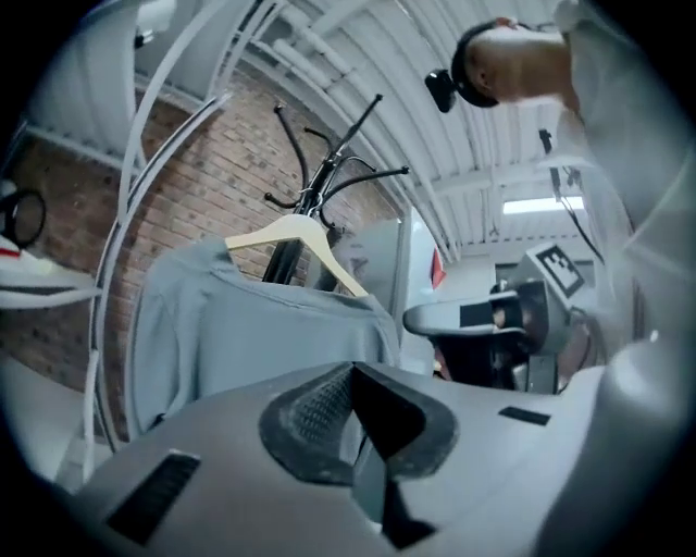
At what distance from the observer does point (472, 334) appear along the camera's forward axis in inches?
3.69

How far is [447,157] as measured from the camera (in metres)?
1.403

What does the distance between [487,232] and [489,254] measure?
1.655 feet

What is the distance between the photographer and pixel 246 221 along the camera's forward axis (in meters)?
0.683

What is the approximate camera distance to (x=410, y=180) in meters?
1.491

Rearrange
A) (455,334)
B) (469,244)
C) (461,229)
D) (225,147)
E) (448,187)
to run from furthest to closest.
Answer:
1. (469,244)
2. (461,229)
3. (448,187)
4. (225,147)
5. (455,334)

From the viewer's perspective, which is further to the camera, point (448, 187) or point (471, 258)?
point (471, 258)

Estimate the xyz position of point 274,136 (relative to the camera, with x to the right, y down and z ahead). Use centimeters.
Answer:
(-46.0, -86.9, 74.7)

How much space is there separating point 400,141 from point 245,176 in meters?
1.203

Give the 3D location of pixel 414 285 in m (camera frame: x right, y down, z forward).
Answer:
(0.197, 0.015, 0.490)

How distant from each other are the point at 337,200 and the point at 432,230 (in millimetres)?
1691

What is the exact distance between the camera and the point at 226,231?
61.9 cm

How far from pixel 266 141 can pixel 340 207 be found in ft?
2.128

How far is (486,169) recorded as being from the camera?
135.2cm

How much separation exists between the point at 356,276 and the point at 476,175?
6.922 feet

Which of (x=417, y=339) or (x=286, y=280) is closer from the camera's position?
(x=286, y=280)

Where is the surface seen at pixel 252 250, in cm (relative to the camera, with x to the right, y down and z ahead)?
(-47.1, -14.4, 71.2)

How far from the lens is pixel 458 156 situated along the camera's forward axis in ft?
4.416

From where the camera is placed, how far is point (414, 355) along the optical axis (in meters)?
0.483

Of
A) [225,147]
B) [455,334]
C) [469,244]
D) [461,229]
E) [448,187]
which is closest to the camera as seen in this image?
[455,334]

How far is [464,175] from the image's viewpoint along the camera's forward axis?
4.961 ft

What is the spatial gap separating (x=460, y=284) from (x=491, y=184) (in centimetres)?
196.8

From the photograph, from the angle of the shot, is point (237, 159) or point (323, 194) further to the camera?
point (237, 159)
